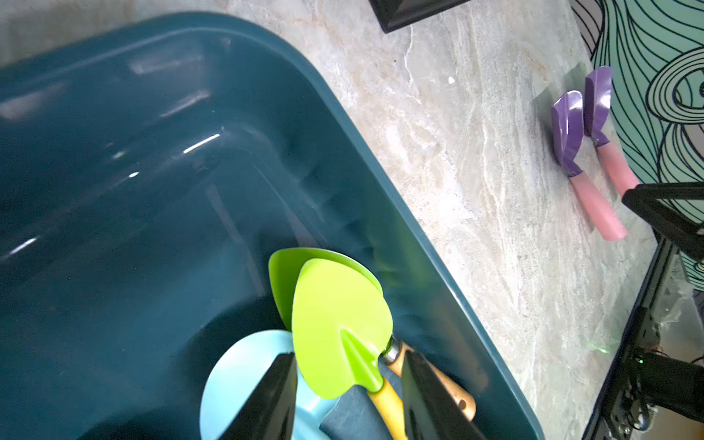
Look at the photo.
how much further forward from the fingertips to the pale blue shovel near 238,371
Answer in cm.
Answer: 3.0 cm
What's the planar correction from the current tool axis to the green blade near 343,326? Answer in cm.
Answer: 0.3 cm left, then 3.7 cm down
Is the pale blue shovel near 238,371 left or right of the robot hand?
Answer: left
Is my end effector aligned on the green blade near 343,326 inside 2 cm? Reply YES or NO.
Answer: NO
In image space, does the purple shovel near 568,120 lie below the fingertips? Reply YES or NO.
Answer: NO
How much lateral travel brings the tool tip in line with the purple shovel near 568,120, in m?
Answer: 0.282 m right
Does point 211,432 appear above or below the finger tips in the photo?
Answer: below
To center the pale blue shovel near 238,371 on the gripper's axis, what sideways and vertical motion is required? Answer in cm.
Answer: 6.4 cm left, then 5.0 cm down
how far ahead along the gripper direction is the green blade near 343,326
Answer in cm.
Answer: 4.9 cm
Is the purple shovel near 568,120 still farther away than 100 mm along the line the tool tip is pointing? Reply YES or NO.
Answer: YES
